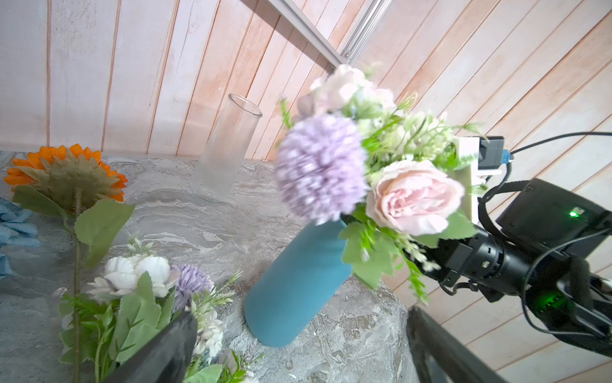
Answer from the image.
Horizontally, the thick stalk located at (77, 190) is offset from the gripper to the left.
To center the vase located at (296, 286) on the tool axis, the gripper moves 0.2 cm left and 12.5 cm down.
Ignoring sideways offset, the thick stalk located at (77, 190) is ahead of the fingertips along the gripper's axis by 19.0 cm.
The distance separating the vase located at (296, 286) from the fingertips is 18.2 cm.
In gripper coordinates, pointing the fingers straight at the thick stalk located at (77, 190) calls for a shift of 28.0 cm left and 2.7 cm down.
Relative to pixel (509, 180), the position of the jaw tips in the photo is lower.
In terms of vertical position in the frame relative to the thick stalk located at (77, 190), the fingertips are further down.
